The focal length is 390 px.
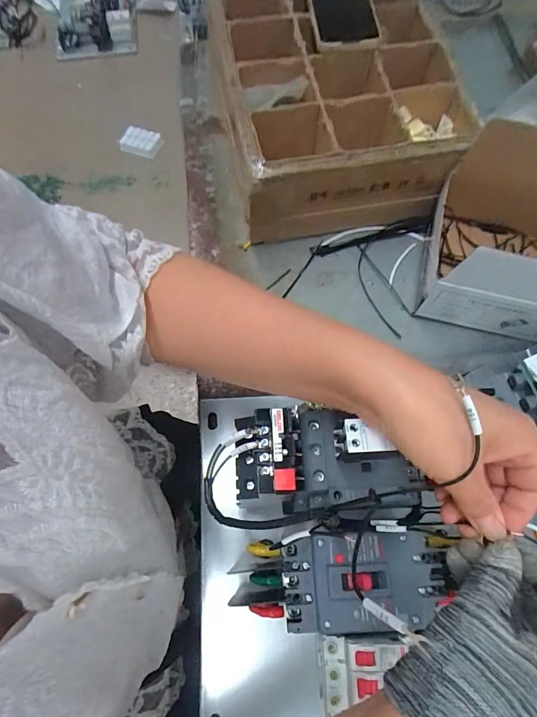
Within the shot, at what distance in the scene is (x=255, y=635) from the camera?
1.412ft

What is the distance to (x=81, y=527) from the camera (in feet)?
0.62

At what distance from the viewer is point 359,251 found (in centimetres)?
52.5

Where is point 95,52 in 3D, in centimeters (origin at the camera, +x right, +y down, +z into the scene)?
(-64.2, -111.6, 162.5)

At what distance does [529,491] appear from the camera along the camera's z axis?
0.23 metres

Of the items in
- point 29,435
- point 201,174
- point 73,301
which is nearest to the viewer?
point 29,435

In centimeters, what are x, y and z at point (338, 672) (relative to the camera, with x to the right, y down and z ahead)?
(5.6, 25.3, 28.0)

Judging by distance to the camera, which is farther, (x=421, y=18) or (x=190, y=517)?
(x=421, y=18)

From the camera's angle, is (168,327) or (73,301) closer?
(73,301)

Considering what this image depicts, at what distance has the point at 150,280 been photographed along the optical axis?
28.1cm

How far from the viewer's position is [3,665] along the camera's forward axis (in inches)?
5.82

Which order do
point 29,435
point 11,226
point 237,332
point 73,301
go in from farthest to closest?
point 237,332, point 73,301, point 11,226, point 29,435

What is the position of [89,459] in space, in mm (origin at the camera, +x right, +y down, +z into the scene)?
(-94, 54, 200)

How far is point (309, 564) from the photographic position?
0.30 meters

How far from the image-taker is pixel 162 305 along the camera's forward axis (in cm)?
28.0

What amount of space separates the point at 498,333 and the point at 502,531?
0.30 m

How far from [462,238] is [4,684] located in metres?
0.59

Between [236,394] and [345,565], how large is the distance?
0.703 ft

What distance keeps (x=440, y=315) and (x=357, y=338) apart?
27.8 cm

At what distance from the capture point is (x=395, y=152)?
1.533 ft

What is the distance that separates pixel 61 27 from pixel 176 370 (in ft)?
4.84

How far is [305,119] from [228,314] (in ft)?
1.18

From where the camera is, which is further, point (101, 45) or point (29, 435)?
point (101, 45)
